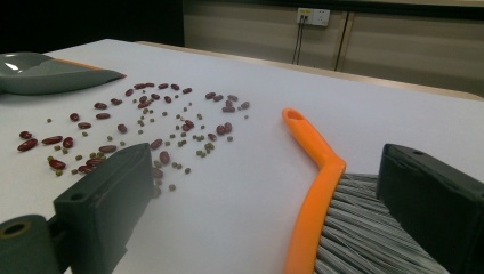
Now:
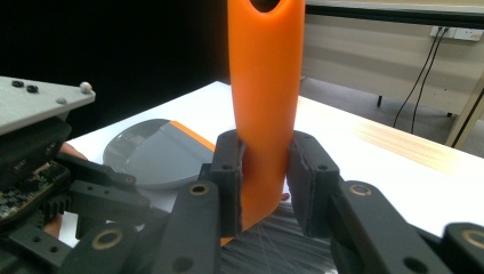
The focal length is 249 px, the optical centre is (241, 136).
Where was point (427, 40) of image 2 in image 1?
[294, 26]
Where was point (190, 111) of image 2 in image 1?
[77, 55]
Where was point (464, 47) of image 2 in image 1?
[319, 31]
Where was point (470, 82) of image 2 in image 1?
[328, 58]
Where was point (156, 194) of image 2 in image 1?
[41, 97]
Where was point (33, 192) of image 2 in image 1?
out of view
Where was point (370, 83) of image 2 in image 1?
hidden
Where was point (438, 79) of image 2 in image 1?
[307, 58]
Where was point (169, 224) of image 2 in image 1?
on the gripper
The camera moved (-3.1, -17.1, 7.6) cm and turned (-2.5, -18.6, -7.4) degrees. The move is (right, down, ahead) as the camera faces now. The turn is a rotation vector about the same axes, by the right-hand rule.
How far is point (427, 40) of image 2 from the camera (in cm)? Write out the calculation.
In image 1: (294, 26)
Lens distortion: small
Without the rotation = (294, 26) rotated by (2.5, 18.6, 7.4) degrees = (409, 10)
Parallax in y = 10 - 40 = -30 px
Pixels from centre = 10 - 136 = -126 px
Depth = (focal length * move down - pixels from centre * move ahead) / parallax = (249 * (-17.1) - (-126) * 7.6) / (-30) = (-4257.9 - (-957.6)) / (-30) = -3300.3 / (-30) = 110.0 cm
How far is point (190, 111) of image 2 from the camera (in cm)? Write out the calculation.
In image 1: (77, 55)
Lens distortion: small
Without the rotation = (77, 55) rotated by (2.5, 18.6, 7.4) degrees = (184, 41)
Parallax in y = 41 - 111 = -70 px
Pixels from centre = 41 - 136 = -95 px
Depth = (focal length * move down - pixels from centre * move ahead) / parallax = (249 * (-17.1) - (-95) * 7.6) / (-70) = (-4257.9 - (-722)) / (-70) = -3535.9 / (-70) = 50.5 cm
